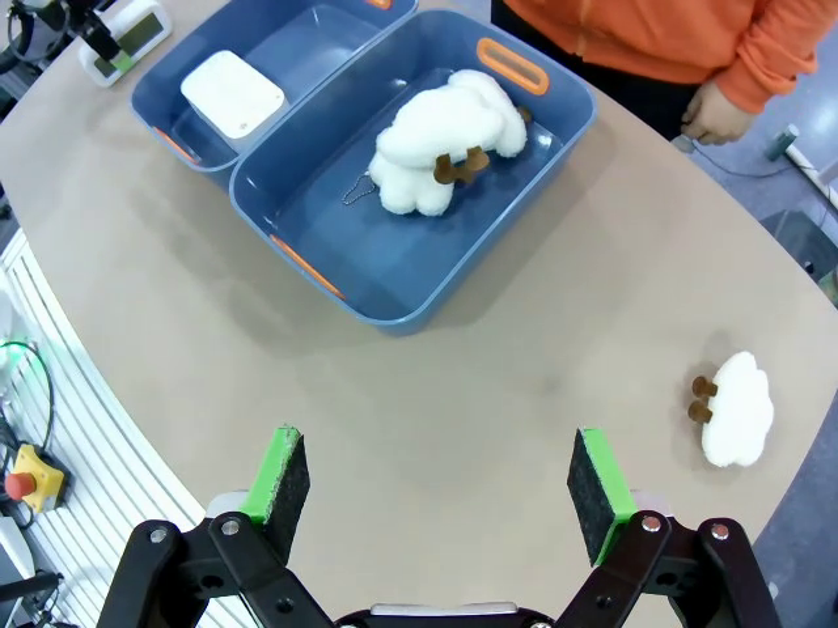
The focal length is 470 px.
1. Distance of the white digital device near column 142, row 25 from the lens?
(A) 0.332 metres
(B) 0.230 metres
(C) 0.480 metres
(C)
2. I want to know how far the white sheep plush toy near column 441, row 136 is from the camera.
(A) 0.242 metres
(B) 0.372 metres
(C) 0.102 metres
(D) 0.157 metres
(B)
